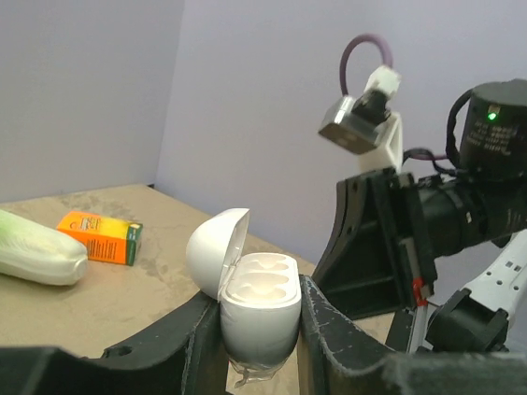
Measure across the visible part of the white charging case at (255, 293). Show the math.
Real size ≈ 4.8 cm
Edges: (218, 215), (286, 358)
Size in pixels = sqrt((286 - 218)^2 + (358 - 215)^2) = 158 px
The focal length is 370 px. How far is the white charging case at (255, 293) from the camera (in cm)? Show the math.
Distance from the camera = focal length * real size / size in pixels = 370 * 4.8 / 158 = 11.2 cm
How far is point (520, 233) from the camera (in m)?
0.48
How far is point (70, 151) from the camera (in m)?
0.74
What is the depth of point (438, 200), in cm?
26.6
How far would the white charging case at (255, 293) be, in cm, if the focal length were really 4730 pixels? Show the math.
Distance from the camera = focal length * real size / size in pixels = 4730 * 4.8 / 158 = 143.7 cm
